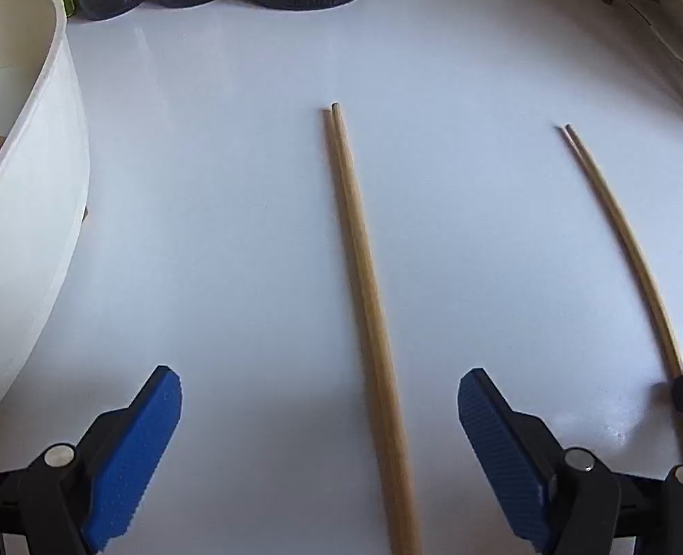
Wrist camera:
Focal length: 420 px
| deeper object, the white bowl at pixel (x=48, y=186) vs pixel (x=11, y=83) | pixel (x=11, y=83) |
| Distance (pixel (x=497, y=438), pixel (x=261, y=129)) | 18cm |
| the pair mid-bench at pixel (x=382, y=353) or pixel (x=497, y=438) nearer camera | pixel (x=497, y=438) |
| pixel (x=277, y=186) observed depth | 19cm |
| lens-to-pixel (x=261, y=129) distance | 20cm |
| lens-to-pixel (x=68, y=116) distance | 13cm |
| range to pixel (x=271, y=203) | 18cm |
